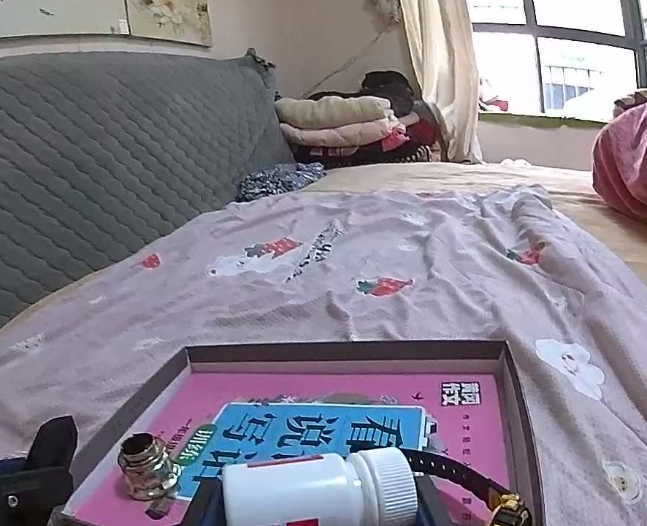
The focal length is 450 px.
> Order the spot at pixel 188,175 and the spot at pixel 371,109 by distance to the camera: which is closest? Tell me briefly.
I'd say the spot at pixel 188,175.
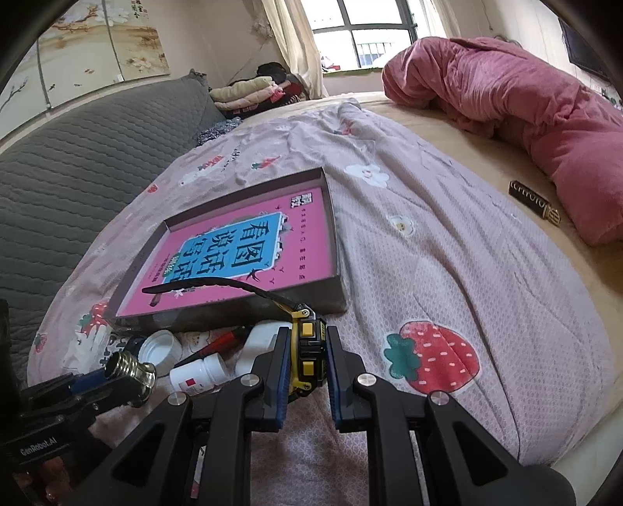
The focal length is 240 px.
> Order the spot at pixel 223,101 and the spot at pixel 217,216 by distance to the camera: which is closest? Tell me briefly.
I'd say the spot at pixel 217,216.
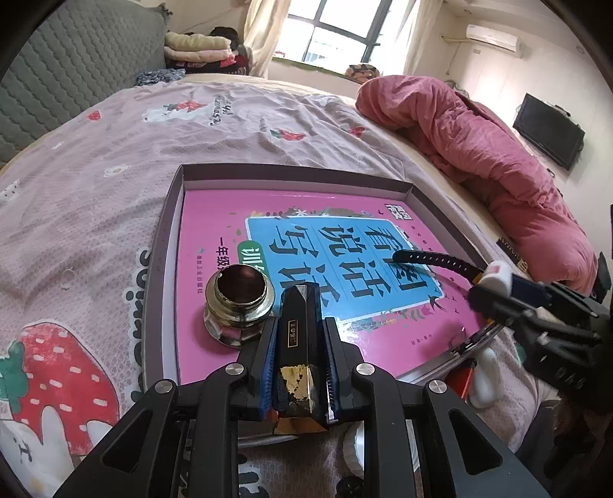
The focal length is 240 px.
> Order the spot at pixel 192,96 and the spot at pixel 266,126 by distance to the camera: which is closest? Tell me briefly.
I'd say the spot at pixel 266,126.
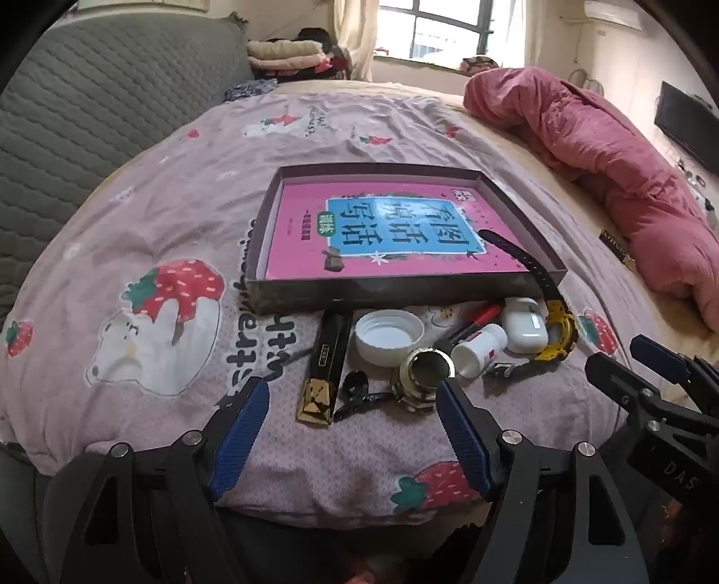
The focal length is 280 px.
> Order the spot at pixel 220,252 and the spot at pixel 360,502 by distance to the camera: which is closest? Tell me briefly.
I'd say the spot at pixel 360,502.
